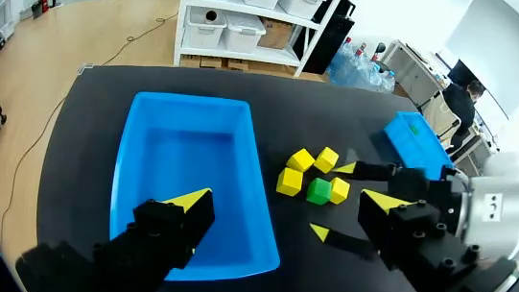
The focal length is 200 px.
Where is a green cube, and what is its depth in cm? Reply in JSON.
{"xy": [319, 188], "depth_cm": 29.8}
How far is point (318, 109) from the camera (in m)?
0.480
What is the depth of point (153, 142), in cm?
26.0
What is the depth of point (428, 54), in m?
2.629
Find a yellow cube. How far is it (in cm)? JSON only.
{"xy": [290, 179], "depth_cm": 29.0}
